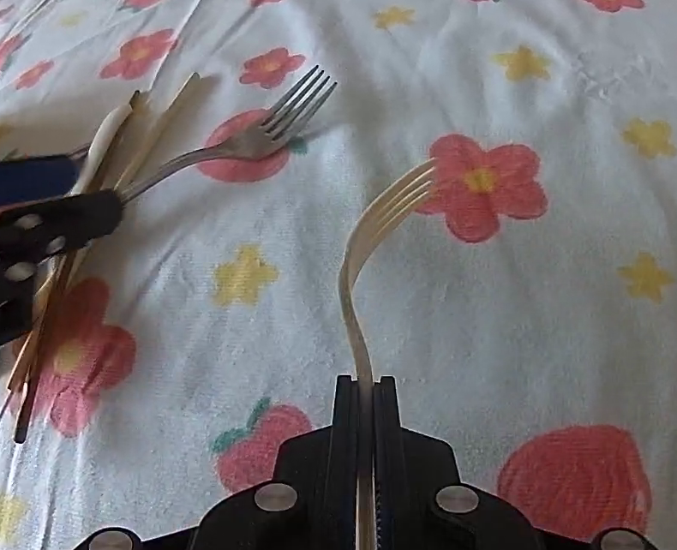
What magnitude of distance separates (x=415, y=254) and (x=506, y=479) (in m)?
0.09

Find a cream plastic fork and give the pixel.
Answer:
(365, 241)

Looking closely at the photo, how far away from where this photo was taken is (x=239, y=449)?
16.2cm

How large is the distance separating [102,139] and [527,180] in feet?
0.67

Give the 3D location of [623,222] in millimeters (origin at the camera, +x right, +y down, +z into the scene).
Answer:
(107, -20, 177)

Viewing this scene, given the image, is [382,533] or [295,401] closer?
[382,533]

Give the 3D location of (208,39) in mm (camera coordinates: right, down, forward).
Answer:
(-82, -145, 297)

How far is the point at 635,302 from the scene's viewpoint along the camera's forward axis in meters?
0.16

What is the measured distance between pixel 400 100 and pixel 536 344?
0.13m

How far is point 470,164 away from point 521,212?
0.103ft

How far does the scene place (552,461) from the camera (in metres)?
0.14

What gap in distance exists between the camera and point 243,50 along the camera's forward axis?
0.921 ft

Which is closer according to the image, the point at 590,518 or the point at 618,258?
the point at 590,518

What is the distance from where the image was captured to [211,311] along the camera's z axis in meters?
0.19

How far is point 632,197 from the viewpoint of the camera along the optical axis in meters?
0.18

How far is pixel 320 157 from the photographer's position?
22.2 centimetres

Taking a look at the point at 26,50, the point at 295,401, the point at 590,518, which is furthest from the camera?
the point at 26,50

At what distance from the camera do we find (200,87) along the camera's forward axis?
0.27m
